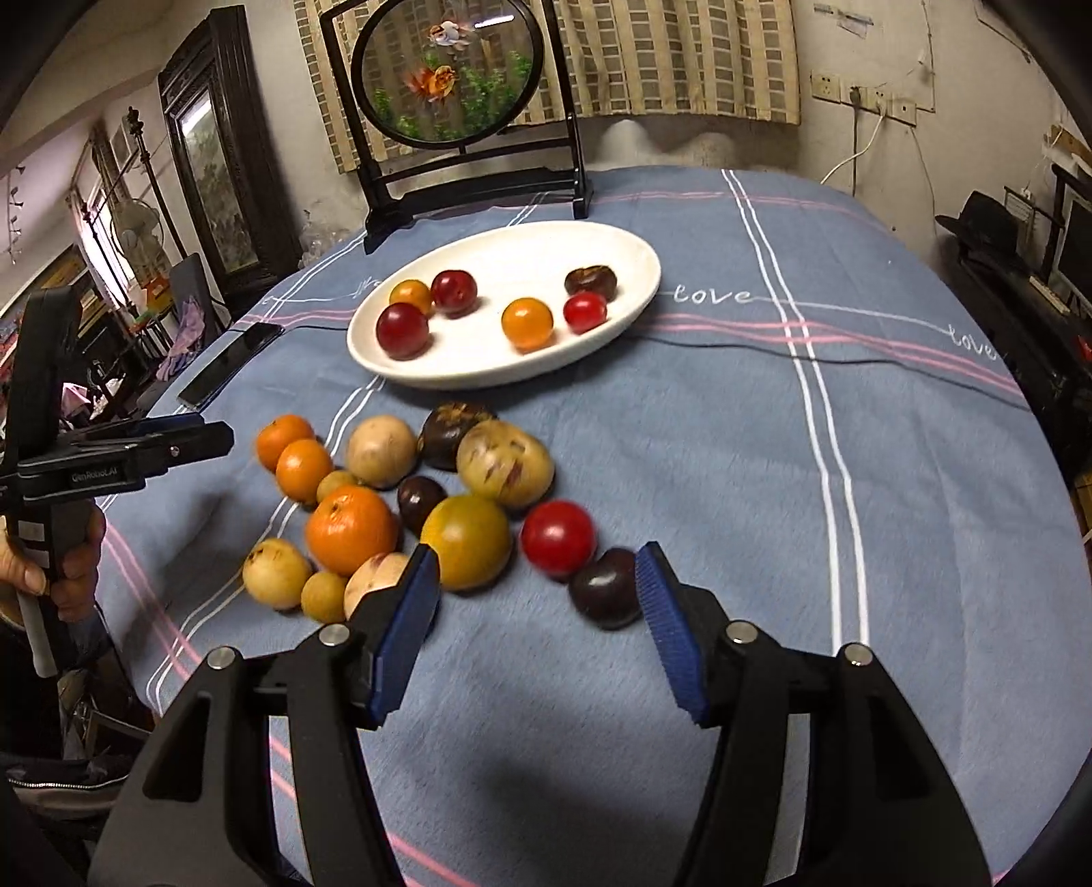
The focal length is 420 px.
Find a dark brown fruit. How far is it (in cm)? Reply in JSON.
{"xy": [600, 589], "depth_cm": 14.7}
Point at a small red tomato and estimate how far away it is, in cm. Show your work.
Position in the image: (559, 531)
Endpoints: (527, 559), (588, 515)
Size in pixels = sqrt((588 - 527)^2 + (559 - 515)^2) = 75 px
Actual size: about 3.0 cm
Distance = focal length * actual size / size in pixels = 420 * 3.0 / 75 = 16.8 cm
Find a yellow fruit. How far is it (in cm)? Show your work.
Position in the image: (468, 534)
Endpoints: (449, 498), (488, 582)
Size in pixels = sqrt((488 - 449)^2 + (582 - 498)^2) = 93 px
Actual size: about 3.8 cm
Distance = focal length * actual size / size in pixels = 420 * 3.8 / 93 = 17.2 cm
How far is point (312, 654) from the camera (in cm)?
6.5
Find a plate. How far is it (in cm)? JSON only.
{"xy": [521, 260], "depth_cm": 39.1}
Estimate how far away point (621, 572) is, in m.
0.149
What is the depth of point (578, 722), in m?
0.129
